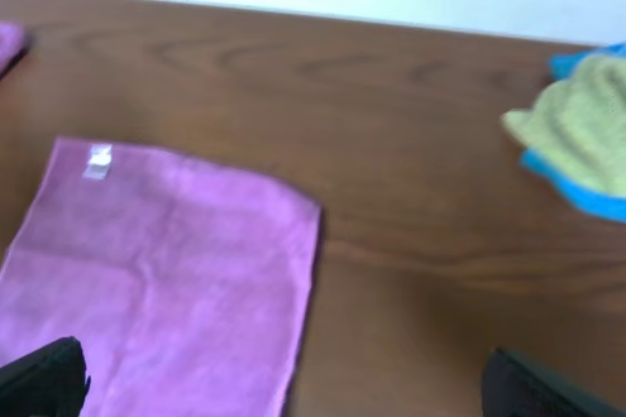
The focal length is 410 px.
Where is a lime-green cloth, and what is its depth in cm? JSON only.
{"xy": [603, 125], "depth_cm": 38.3}
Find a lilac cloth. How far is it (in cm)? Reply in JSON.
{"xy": [156, 267], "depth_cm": 38.2}
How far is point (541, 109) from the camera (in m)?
0.42
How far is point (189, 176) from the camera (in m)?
0.42
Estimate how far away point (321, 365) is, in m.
0.34
